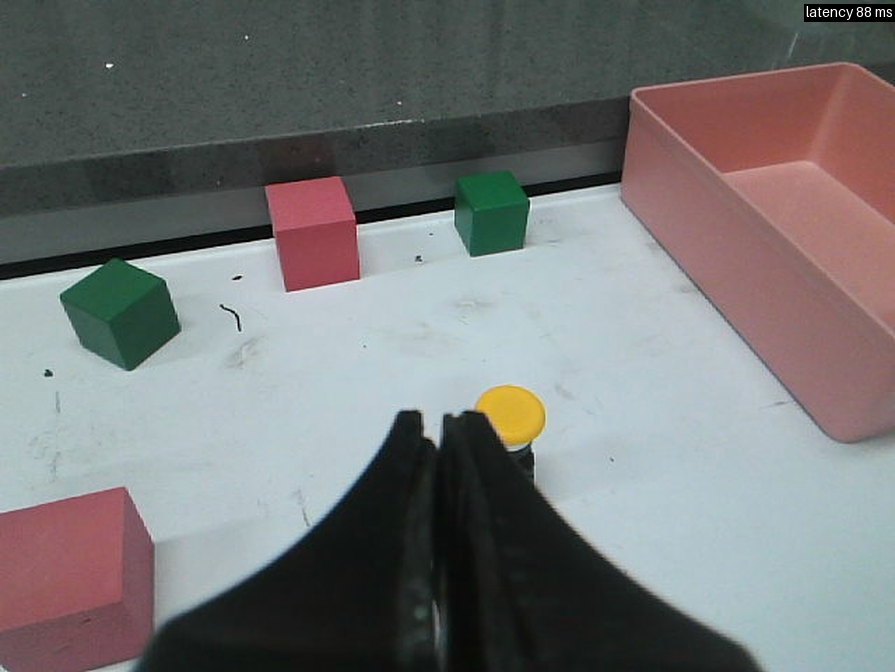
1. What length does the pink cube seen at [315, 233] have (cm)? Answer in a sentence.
It comes to about 8.5 cm.
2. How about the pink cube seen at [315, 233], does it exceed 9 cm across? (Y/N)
N
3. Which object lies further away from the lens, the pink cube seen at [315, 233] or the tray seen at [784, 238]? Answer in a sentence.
The pink cube is the farther one.
